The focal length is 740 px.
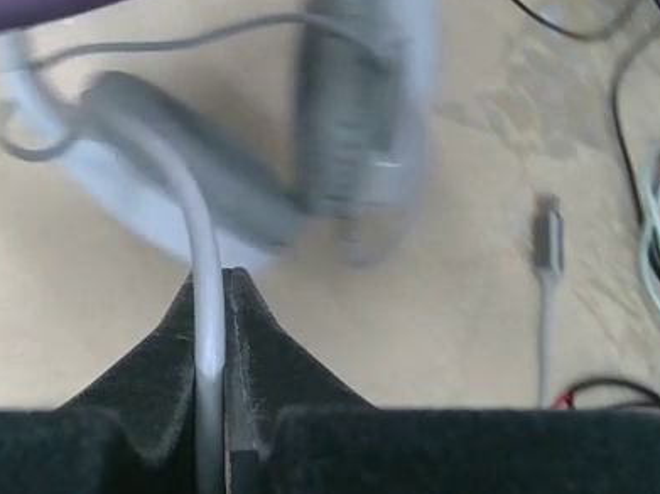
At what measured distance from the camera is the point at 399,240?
0.456 m

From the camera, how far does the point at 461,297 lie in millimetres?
461

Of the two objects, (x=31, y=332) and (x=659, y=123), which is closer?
(x=31, y=332)

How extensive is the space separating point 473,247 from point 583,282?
0.232 feet

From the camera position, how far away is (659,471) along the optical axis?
3.6 centimetres

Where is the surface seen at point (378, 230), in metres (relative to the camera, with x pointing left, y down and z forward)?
(-0.028, -0.011, 0.454)

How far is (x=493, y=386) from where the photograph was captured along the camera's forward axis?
1.514 ft

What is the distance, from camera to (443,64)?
1.531 feet

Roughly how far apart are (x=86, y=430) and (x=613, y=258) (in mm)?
480

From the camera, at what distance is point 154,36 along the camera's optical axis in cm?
43.7

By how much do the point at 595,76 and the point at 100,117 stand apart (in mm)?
328

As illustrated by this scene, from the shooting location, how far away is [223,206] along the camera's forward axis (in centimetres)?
31.2

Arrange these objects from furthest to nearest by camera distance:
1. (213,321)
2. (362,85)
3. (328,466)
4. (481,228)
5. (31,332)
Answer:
(481,228) > (31,332) > (362,85) > (213,321) > (328,466)

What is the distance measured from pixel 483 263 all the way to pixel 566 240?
0.054 meters

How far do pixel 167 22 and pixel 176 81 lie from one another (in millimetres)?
38

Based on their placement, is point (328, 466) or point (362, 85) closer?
point (328, 466)

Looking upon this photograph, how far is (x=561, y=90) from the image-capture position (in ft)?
1.569

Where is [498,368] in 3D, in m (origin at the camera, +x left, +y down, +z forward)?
(-0.099, 0.072, 0.463)

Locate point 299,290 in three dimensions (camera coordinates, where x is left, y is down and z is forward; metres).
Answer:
(0.020, 0.026, 0.444)

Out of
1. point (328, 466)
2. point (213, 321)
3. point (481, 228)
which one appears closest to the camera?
point (328, 466)

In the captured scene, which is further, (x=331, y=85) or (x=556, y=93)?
(x=556, y=93)

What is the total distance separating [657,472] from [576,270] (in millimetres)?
458

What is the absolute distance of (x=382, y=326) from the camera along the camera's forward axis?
1.483 feet
